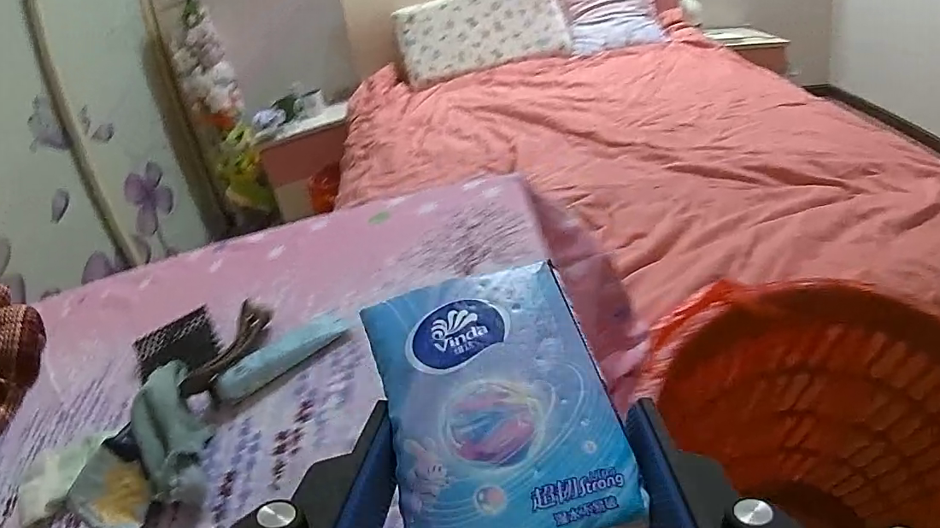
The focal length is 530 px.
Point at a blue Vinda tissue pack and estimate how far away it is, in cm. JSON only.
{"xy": [502, 401], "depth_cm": 10.4}
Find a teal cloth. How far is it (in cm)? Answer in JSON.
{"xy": [165, 426], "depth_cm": 25.3}
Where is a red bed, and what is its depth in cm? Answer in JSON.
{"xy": [690, 153], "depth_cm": 113.1}
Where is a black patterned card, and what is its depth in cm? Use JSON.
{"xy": [178, 337], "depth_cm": 37.6}
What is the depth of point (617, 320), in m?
0.595
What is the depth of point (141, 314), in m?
0.442
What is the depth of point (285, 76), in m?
2.063
